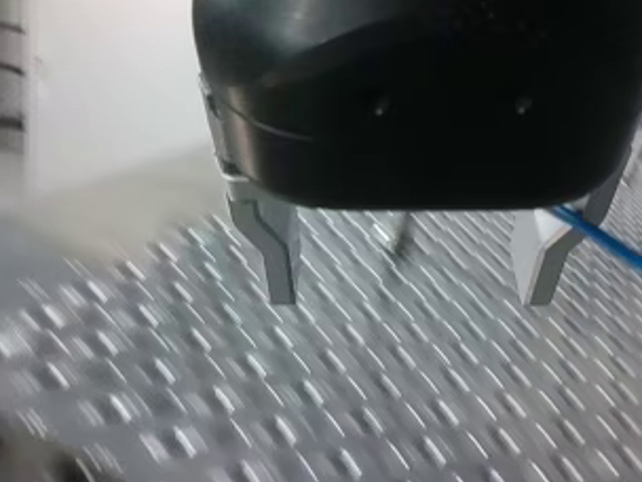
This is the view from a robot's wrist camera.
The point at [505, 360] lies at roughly 0.242 m from the camera.
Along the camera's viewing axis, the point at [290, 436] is 0.180 m out.
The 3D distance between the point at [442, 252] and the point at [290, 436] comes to 0.164 m.
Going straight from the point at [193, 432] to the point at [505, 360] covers 0.126 m.
